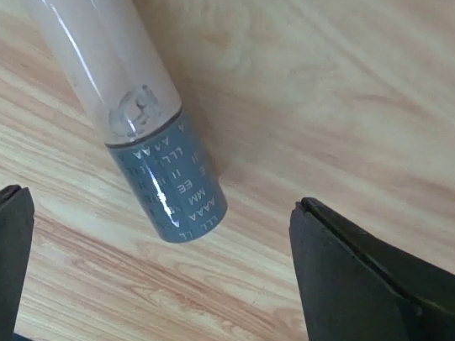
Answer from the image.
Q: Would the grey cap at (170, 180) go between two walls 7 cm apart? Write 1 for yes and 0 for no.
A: 1
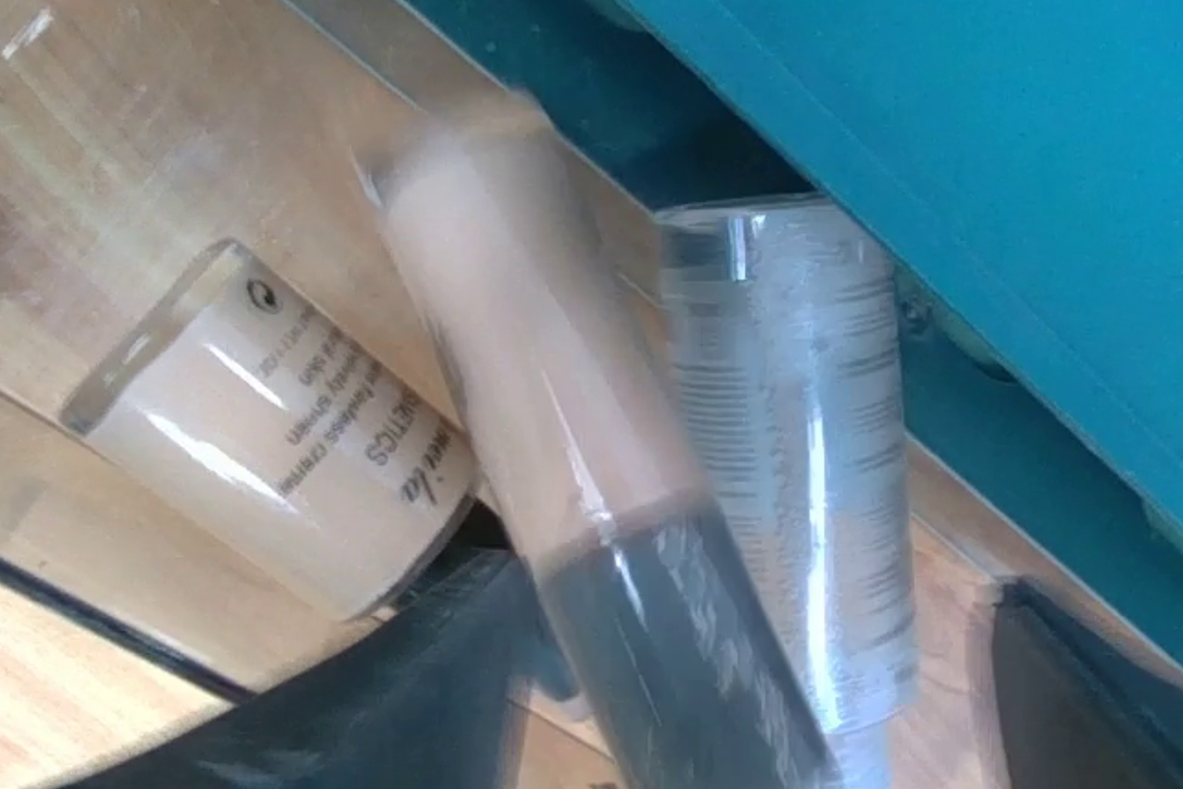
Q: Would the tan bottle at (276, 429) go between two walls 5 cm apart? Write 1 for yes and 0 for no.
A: 1
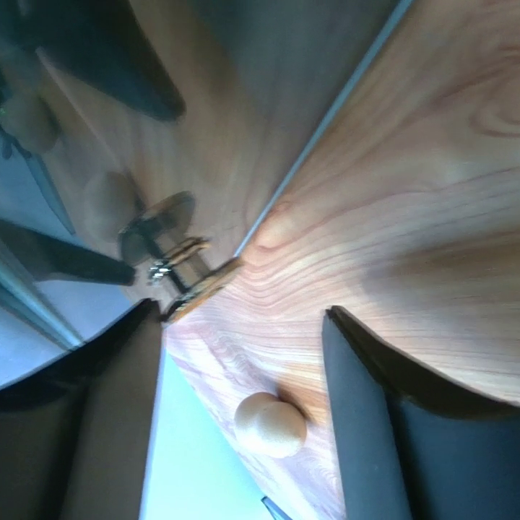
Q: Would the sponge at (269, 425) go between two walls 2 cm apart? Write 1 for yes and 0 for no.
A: 0
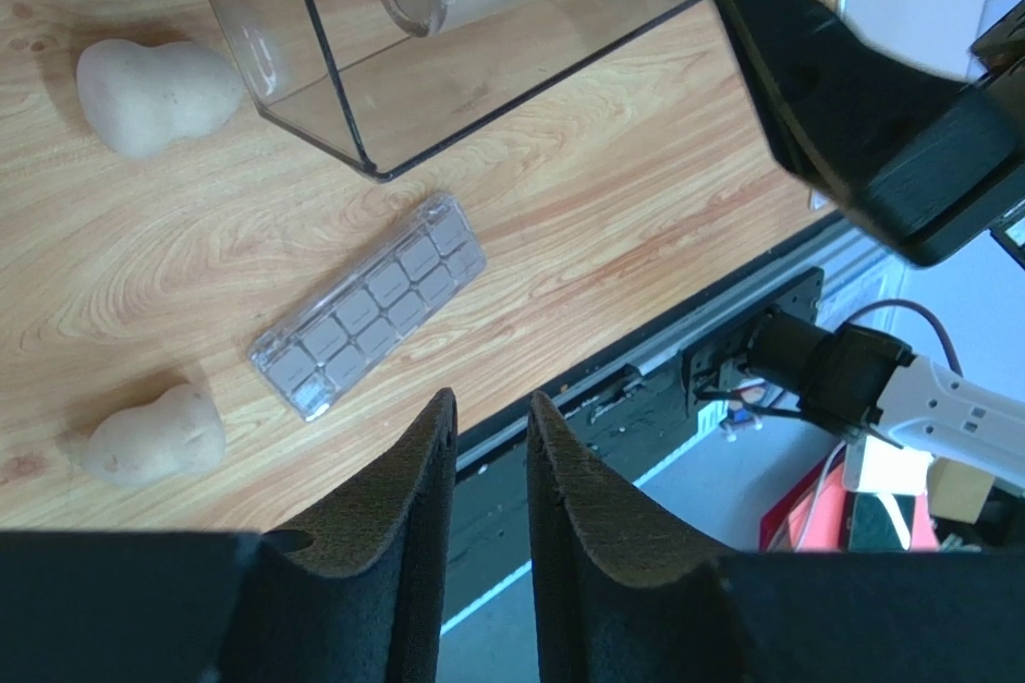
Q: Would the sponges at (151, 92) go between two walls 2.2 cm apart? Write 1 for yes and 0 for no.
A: 0
